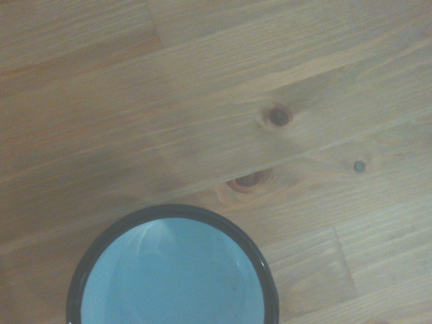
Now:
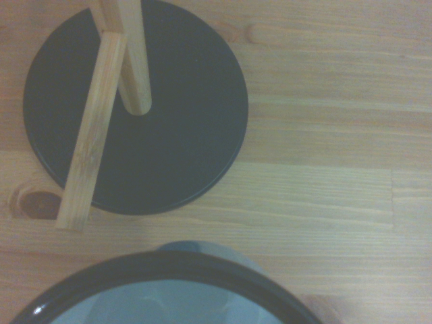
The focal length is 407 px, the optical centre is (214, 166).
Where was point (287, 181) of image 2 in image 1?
out of view
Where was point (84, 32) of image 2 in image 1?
out of view
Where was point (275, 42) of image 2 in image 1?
out of view
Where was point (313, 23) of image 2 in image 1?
out of view
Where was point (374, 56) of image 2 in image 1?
[76, 159]
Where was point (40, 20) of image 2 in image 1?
out of view
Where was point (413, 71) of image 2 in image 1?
[129, 159]
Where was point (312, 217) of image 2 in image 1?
out of view
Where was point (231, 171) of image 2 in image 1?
out of view
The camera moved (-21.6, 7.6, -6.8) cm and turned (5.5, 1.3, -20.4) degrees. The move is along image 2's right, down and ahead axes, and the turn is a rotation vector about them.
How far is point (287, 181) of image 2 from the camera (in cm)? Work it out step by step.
In image 1: out of view, so can't triangulate
Depth by eye ≈ 30.3 cm
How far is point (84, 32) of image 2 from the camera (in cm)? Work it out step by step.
In image 1: out of view, so can't triangulate
Depth by eye ≈ 29.8 cm
